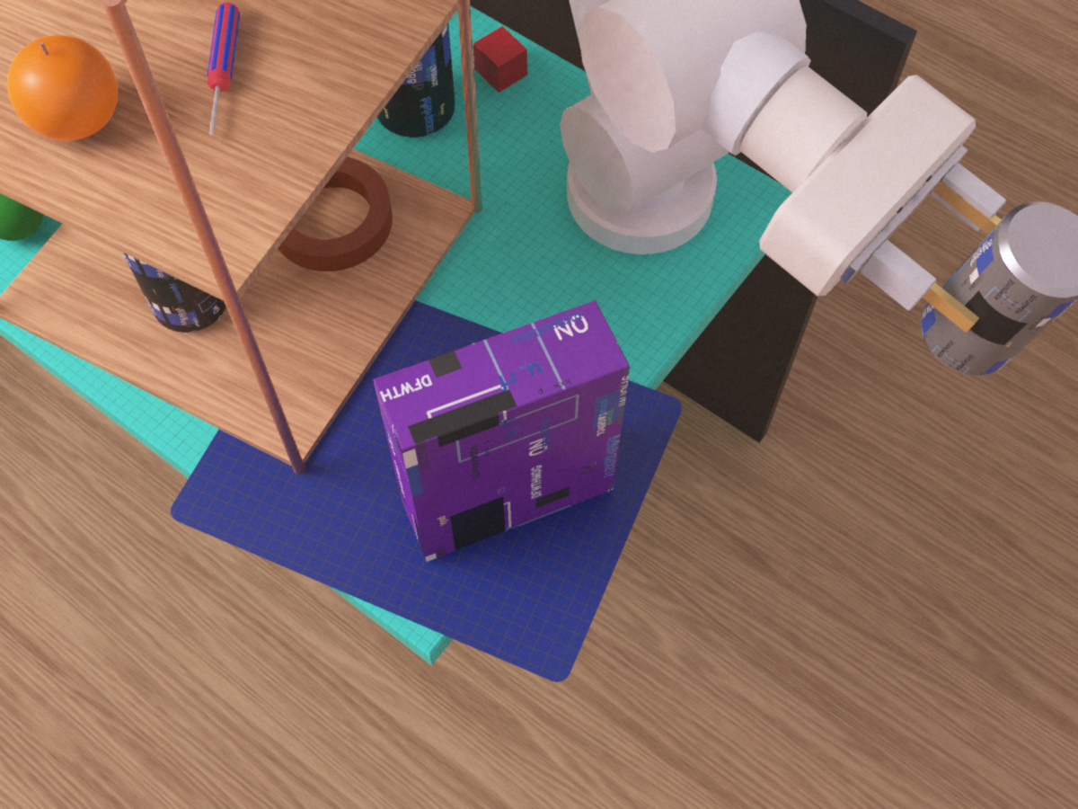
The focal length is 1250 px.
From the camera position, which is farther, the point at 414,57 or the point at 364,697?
the point at 364,697

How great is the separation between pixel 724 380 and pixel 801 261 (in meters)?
1.002

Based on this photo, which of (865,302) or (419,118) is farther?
(865,302)

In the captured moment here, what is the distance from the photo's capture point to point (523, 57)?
1214mm

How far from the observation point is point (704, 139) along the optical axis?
3.482 ft

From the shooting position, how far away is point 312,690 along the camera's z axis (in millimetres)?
1687

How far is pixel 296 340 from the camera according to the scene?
108.8 cm

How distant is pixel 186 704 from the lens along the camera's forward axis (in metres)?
1.678

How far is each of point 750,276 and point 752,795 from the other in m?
0.672

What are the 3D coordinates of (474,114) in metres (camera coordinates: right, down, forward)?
(-0.054, -0.242, 1.042)

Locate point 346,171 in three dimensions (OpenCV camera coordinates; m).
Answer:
(-0.176, -0.213, 1.143)

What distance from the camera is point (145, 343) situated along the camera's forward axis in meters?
1.086

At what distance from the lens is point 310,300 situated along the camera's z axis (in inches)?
43.57

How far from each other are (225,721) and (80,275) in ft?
2.525

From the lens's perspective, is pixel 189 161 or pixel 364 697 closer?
pixel 189 161

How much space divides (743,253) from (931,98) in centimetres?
33.4

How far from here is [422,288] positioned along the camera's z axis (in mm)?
1121
